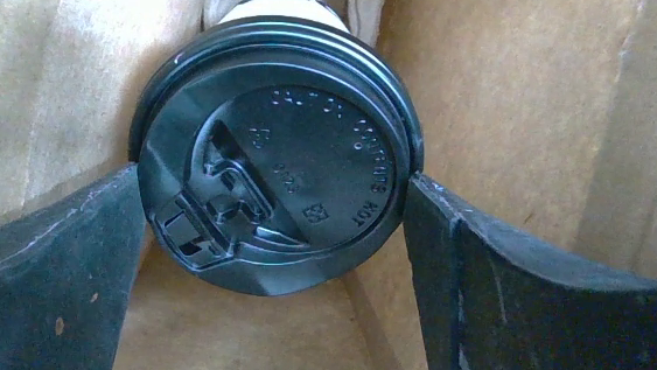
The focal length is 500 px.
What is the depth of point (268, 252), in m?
0.147
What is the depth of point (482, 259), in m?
0.083
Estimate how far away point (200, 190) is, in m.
0.139
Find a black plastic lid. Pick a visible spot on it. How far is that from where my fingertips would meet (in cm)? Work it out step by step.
Where the fingertips would meet: at (273, 178), depth ≈ 14.9 cm
Black plastic lid: at (275, 134), depth ≈ 13.3 cm
Ahead = object depth - fingertip depth = 13.3 - 14.9 = -1.6 cm
Right of the fingertips ≈ 0.1 cm
Down from the fingertips ≈ -1.3 cm
Total distance = √(ahead² + right² + down²) = √((-1.6)² + 0.1² + (-1.3)²) = 2.1 cm
